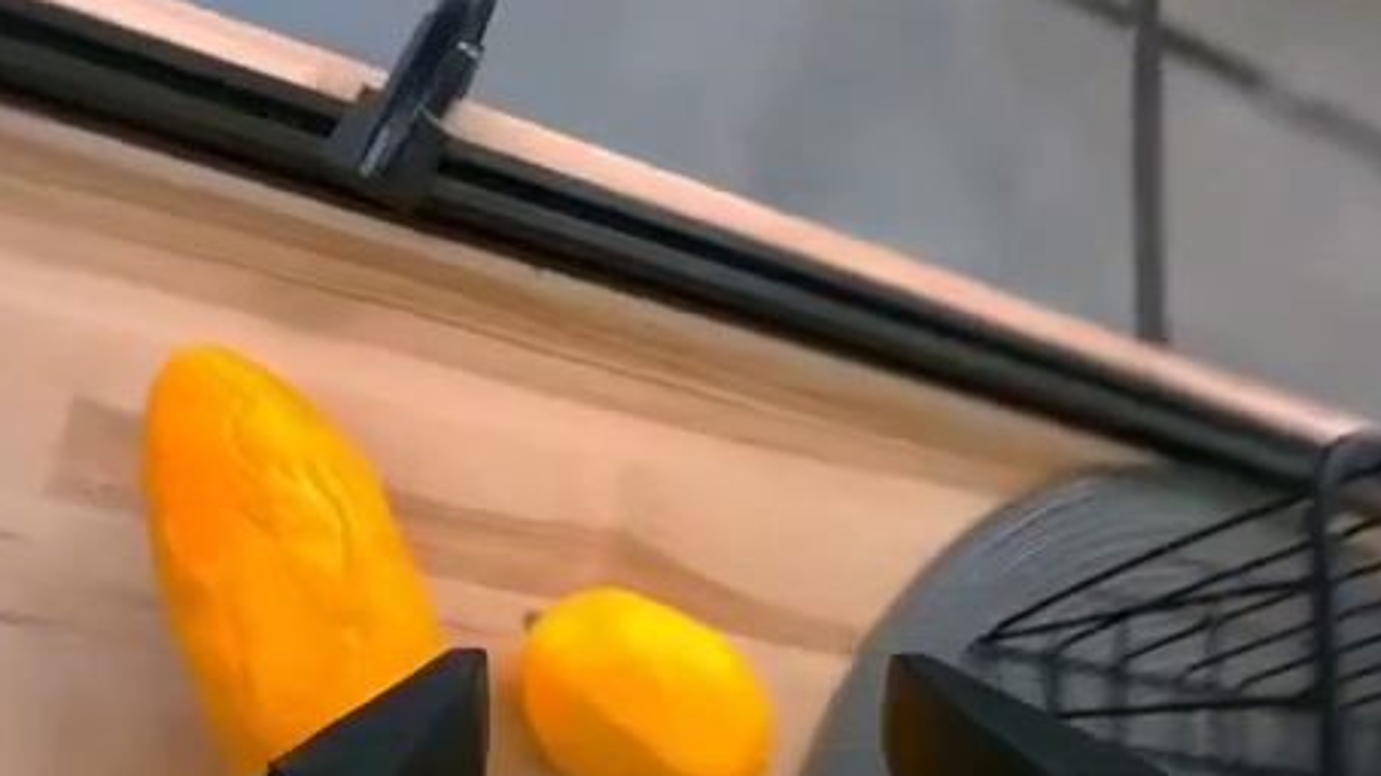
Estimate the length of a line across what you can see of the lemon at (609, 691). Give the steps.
True size ≈ 6.4 cm
Endpoints: (522, 654), (768, 759)
Apparent size = √((768 − 522)² + (759 − 654)²) = 267 px
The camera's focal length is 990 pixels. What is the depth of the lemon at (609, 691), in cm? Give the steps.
Depth = focal length × true size / apparent size = 990 × 6.4 / 267 = 23.7 cm
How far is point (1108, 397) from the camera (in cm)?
34.8
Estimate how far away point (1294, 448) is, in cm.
38.1
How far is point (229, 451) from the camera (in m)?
0.20
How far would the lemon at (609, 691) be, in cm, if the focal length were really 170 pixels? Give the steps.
Depth = focal length × true size / apparent size = 170 × 6.4 / 267 = 4.1 cm
